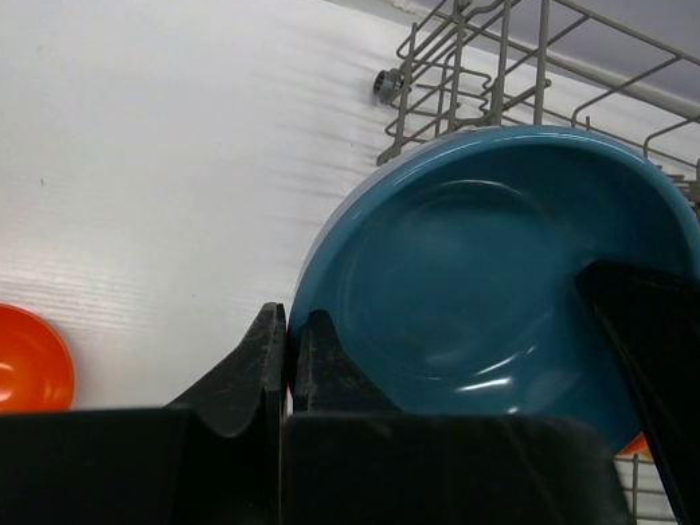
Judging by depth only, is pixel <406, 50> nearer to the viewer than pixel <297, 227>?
no

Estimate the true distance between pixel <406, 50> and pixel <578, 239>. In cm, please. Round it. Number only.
45

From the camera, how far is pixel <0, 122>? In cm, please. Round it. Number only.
40

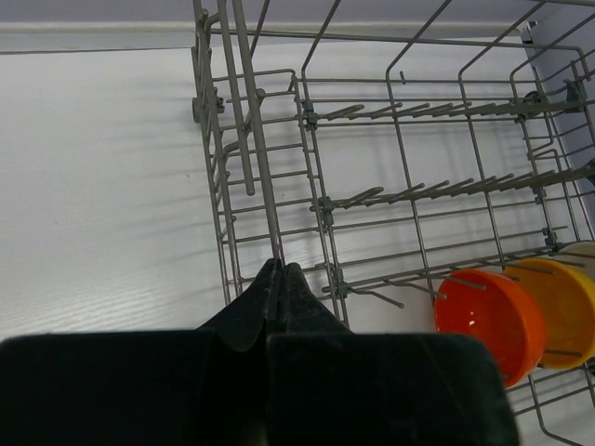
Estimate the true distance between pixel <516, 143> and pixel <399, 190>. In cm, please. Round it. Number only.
20

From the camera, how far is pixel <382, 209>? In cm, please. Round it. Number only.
43

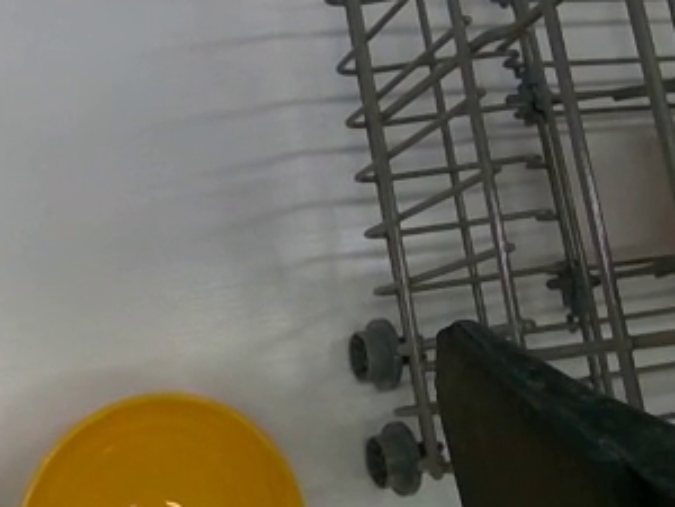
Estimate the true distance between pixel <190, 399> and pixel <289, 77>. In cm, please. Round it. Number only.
19

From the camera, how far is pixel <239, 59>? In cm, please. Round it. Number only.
47

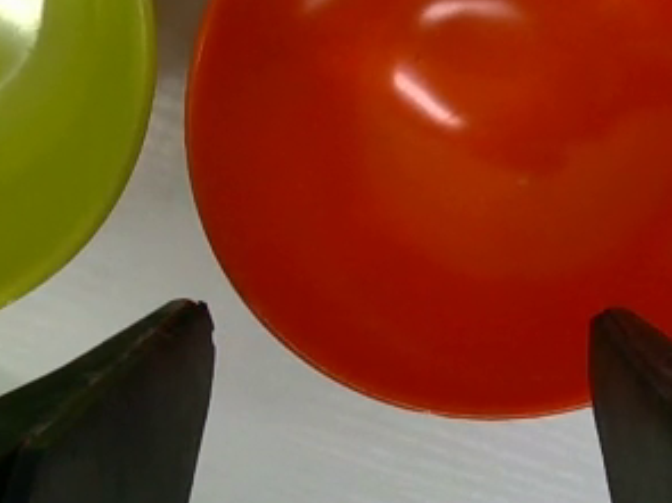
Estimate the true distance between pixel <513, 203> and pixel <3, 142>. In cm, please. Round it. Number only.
11

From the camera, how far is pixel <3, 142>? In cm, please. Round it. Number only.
19

